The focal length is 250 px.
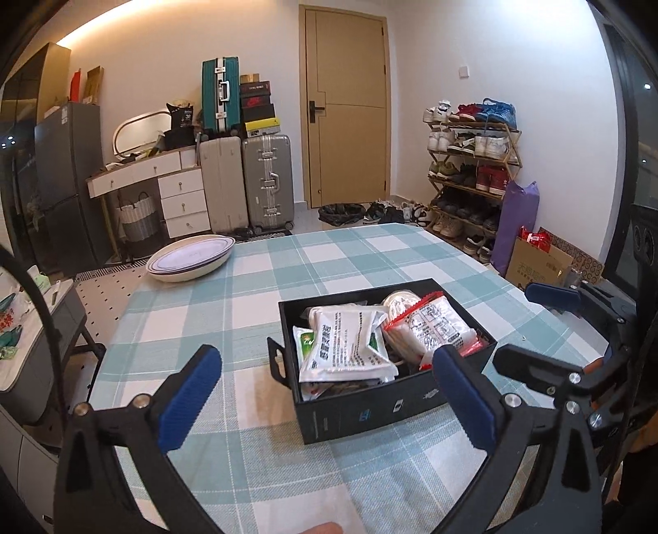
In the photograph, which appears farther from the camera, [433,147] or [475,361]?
[433,147]

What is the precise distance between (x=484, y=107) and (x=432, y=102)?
2.519ft

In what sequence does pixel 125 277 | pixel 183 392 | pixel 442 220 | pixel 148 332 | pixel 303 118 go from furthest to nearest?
pixel 303 118 > pixel 442 220 > pixel 125 277 > pixel 148 332 > pixel 183 392

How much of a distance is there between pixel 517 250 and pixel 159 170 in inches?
89.47

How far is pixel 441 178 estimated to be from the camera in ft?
5.043

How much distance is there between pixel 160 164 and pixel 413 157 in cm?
217.4

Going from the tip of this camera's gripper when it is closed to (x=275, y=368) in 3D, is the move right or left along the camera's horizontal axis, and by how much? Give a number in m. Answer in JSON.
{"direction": "left", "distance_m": 0.042}

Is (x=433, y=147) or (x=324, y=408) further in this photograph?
(x=433, y=147)

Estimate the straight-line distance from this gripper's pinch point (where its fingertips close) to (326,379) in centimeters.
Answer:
5.1

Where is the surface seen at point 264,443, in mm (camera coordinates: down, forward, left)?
(150, 180, 55)

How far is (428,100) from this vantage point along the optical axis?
1.686 metres

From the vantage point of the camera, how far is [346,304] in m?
0.254

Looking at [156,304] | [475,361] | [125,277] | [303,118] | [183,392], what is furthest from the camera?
[303,118]

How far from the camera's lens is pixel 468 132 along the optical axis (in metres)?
1.297

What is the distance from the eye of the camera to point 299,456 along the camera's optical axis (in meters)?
0.170

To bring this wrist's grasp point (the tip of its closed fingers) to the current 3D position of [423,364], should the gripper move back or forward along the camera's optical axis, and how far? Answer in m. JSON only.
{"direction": "forward", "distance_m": 0.048}

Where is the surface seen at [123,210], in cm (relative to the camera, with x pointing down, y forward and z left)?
(-46.5, 137.9, 151.7)

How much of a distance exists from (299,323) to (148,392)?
19.8 centimetres

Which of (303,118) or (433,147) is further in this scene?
(303,118)

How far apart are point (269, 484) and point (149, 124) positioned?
8.005ft

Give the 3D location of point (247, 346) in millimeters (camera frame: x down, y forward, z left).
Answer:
(89, 288, 97)

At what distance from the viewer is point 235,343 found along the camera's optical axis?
292mm

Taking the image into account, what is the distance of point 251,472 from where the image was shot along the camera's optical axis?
153 mm

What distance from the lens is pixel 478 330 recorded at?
0.664 ft

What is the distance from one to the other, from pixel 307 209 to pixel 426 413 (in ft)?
7.766

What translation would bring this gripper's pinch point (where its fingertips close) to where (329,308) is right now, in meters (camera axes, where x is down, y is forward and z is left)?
(-0.002, 0.101, -0.002)

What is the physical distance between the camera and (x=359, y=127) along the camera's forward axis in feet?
7.148
